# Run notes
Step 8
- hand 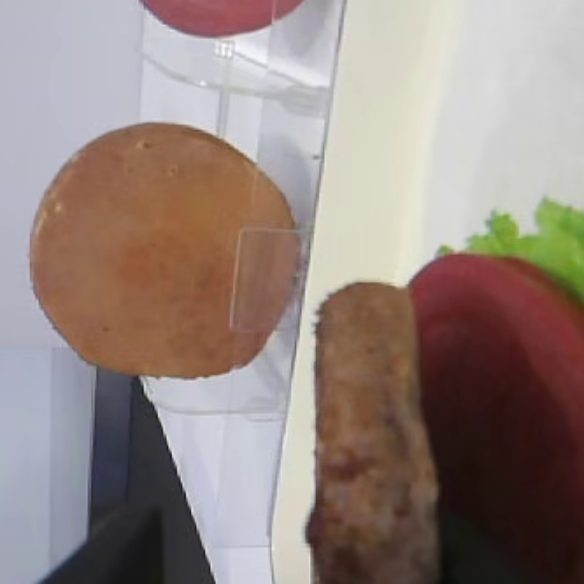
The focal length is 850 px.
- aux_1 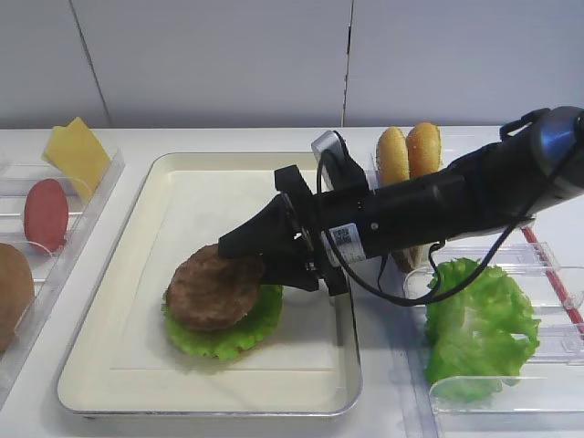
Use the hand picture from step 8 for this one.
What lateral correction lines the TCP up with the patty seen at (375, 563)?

0.9 cm right

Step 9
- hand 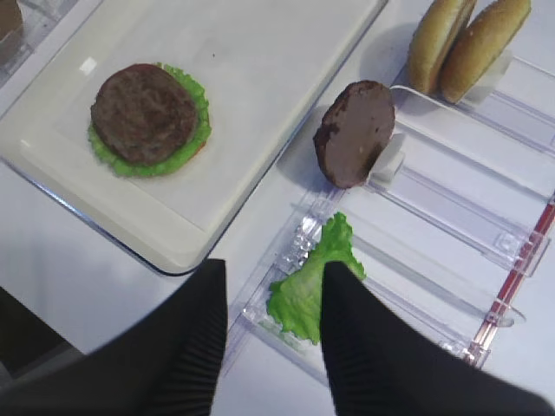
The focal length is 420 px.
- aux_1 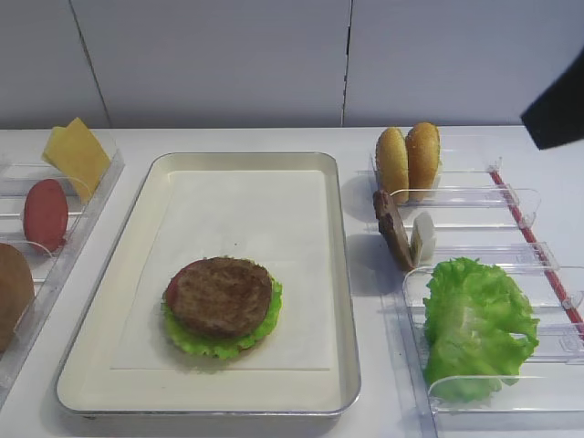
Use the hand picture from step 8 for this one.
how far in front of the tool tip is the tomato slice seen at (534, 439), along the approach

2.1 cm

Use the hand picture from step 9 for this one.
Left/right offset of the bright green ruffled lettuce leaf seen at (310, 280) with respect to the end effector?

2.3 cm right

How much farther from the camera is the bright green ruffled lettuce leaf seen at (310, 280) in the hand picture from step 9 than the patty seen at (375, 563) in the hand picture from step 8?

20.6 cm

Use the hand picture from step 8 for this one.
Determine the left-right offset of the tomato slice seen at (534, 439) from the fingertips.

3.8 cm right

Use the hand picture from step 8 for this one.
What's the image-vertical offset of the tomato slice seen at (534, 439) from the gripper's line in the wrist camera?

0.8 cm up

